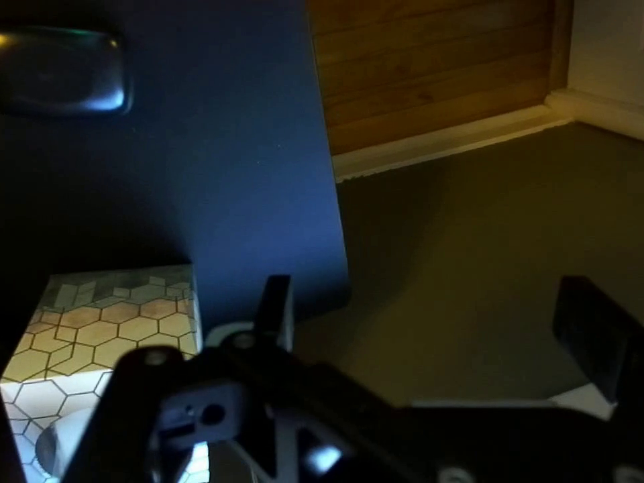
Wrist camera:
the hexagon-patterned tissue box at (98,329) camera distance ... 32.4 cm
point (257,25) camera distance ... 35.5 cm
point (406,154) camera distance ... 112.3 cm
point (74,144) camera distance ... 35.5 cm
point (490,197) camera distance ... 90.6 cm
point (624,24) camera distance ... 99.8 cm
